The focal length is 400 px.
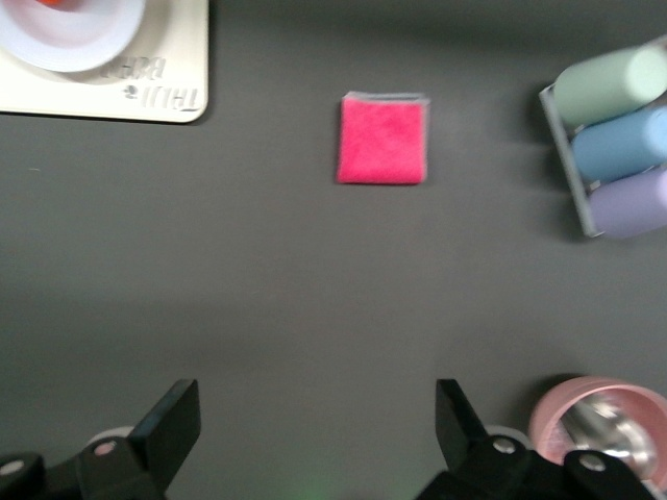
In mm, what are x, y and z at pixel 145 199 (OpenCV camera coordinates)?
(-275, -75, 577)

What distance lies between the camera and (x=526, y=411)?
0.634 meters

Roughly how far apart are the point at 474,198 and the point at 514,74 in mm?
179

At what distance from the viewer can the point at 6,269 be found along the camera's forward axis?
1.925ft

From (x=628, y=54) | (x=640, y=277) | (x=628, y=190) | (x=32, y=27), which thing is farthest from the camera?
(x=640, y=277)

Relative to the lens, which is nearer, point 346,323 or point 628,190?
point 628,190

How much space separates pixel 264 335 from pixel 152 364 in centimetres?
17.7

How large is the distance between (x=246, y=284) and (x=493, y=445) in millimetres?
525

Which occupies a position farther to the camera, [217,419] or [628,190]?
[217,419]

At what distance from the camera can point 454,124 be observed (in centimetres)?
56.8

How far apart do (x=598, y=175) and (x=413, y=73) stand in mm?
275

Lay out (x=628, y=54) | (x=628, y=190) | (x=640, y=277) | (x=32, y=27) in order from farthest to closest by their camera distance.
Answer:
(x=640, y=277), (x=32, y=27), (x=628, y=190), (x=628, y=54)

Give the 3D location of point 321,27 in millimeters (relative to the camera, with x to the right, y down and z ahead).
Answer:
(-21, -305, 546)

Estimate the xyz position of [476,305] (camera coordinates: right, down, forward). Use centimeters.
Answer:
(21.1, 8.2, 60.9)

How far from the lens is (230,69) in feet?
1.816

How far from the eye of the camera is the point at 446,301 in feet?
1.993

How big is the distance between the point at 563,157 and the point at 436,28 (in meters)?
0.249

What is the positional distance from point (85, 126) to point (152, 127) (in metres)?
0.094

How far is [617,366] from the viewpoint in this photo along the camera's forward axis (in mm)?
625

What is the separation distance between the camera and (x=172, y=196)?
578 mm

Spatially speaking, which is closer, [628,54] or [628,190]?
[628,54]

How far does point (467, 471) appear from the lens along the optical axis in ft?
0.307

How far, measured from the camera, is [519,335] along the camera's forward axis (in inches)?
24.27
